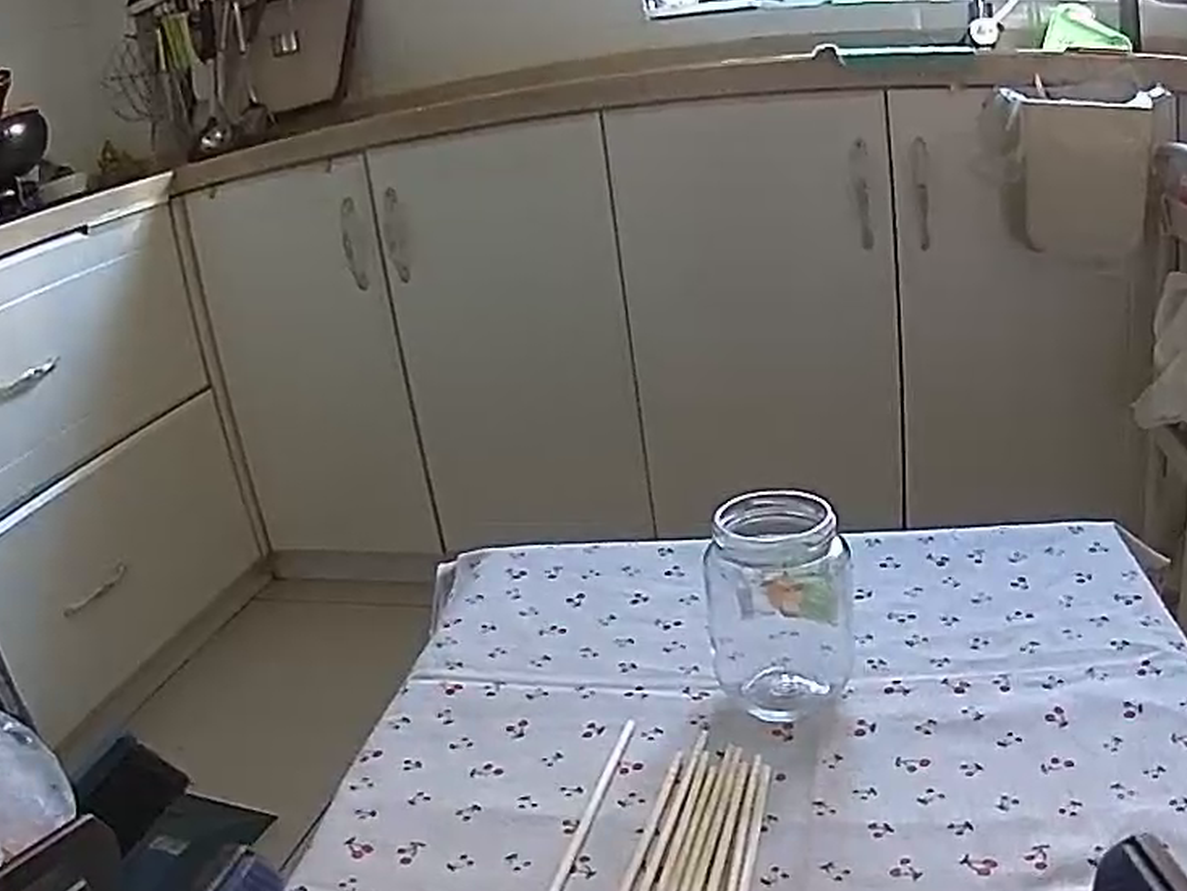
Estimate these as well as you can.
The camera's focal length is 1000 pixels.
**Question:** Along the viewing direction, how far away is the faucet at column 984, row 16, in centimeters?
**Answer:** 136.1 centimeters.

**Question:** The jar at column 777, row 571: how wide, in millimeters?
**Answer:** 81 millimeters.

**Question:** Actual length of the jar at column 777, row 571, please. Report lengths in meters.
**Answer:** 0.136 meters.

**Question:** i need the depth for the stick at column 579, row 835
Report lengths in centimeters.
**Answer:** 50.2 centimeters.

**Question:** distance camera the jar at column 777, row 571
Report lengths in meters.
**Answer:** 0.530 meters.

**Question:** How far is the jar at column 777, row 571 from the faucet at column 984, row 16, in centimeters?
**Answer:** 129.3 centimeters.

